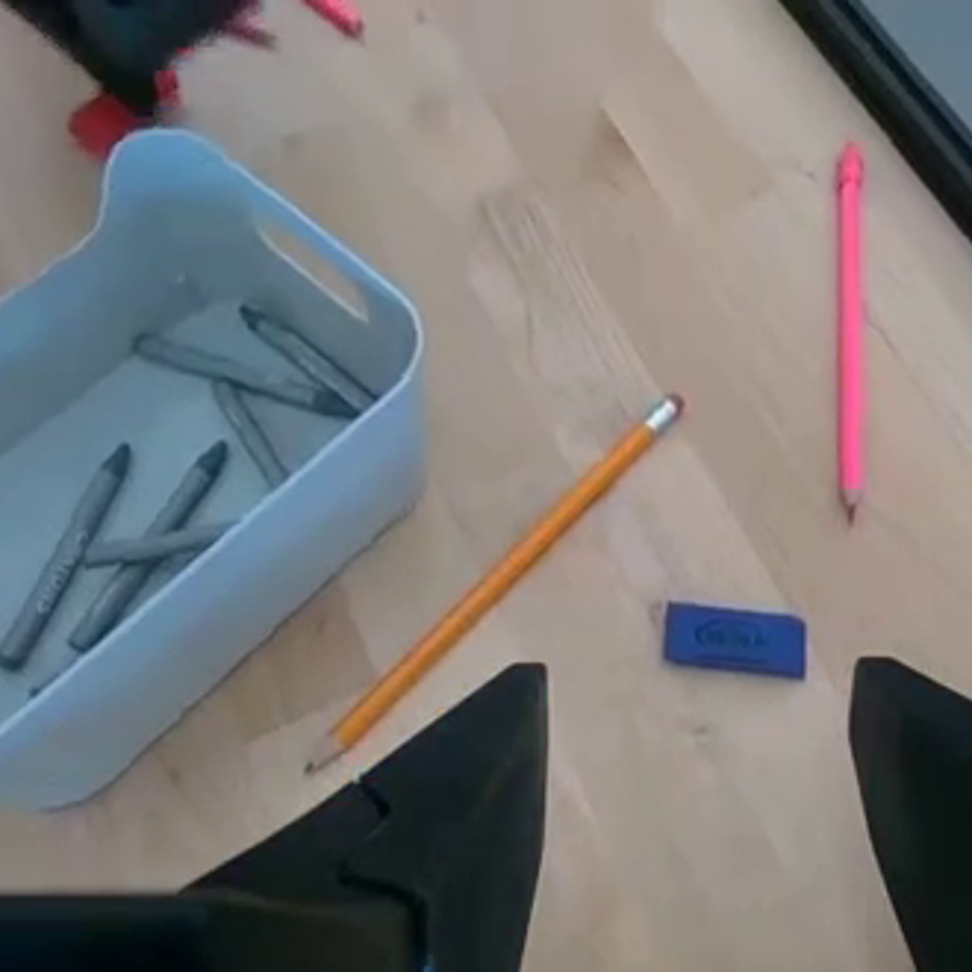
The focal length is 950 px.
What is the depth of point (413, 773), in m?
0.07
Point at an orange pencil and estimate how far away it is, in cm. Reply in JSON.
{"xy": [460, 620], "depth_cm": 32.8}
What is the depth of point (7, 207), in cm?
39.7
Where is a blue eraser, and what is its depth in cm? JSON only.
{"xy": [723, 637], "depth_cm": 32.7}
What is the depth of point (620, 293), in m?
0.39
